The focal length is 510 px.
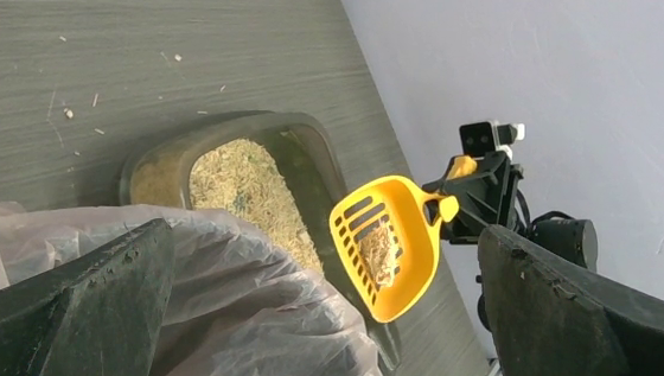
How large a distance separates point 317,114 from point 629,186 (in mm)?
459

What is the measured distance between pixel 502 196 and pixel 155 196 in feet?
1.091

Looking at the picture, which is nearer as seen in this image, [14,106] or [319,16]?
[14,106]

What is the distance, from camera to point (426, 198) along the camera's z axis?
0.447 meters

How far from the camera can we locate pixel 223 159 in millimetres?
574

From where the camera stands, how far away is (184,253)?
24.1 centimetres

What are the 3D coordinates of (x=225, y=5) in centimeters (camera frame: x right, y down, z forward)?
(-14.2, -24.5, 67.7)

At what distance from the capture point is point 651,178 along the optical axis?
70.9 centimetres

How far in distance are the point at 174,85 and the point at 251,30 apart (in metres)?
0.173

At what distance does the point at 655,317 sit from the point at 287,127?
1.611 feet

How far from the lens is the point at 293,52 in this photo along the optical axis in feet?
2.458

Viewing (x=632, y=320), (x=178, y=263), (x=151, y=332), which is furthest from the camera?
(x=178, y=263)

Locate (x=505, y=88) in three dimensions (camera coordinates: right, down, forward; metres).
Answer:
(0.269, -0.155, 0.787)

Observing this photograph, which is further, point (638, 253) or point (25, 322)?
point (638, 253)

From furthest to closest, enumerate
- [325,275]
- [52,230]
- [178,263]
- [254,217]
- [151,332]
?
1. [325,275]
2. [254,217]
3. [178,263]
4. [52,230]
5. [151,332]

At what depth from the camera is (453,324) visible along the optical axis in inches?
33.19

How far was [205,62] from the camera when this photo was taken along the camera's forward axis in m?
0.620

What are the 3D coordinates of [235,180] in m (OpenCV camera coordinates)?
(-0.109, -0.008, 0.577)

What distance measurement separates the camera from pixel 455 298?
87.1 cm

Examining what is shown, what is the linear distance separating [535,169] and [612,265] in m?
0.181

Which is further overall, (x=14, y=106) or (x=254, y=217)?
(x=254, y=217)

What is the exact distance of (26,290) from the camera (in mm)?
93

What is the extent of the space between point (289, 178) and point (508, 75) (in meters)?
0.390
